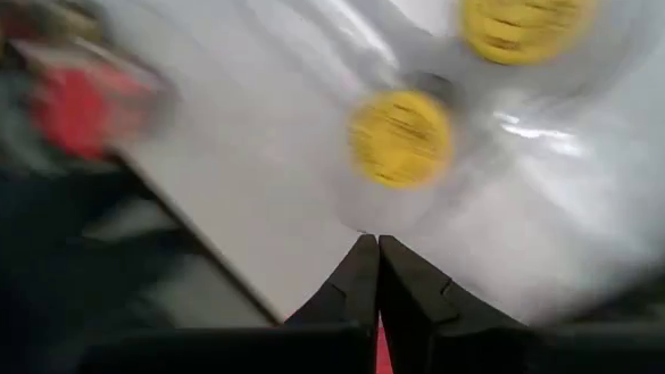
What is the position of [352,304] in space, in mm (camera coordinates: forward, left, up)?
(65, -4, -21)

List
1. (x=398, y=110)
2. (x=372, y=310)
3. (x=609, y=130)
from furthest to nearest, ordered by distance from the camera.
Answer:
(x=609, y=130), (x=398, y=110), (x=372, y=310)

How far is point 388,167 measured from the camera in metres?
0.18

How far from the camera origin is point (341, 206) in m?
0.33

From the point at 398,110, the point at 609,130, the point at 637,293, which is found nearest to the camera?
the point at 398,110

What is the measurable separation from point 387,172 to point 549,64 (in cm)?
15.0

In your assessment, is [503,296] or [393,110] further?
[503,296]

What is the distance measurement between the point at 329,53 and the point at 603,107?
0.643 ft

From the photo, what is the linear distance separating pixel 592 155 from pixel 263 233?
0.29m

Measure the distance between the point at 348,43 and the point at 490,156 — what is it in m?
0.14

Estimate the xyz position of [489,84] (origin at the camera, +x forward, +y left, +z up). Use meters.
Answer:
(0.255, -0.111, 0.072)

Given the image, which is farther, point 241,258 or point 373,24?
point 241,258

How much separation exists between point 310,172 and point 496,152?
6.08 inches

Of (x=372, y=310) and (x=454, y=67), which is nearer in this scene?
(x=372, y=310)

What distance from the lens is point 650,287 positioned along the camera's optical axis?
0.845 feet

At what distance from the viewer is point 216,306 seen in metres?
0.44

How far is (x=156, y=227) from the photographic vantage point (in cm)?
42.9

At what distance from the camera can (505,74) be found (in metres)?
0.25

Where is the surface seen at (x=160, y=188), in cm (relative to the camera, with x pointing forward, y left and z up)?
(40.4, 18.6, -0.1)

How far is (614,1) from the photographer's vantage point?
0.707ft

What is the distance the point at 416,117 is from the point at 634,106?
0.557 feet

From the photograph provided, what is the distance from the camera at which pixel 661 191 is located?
9.46 inches

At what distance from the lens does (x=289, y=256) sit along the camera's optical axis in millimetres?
376
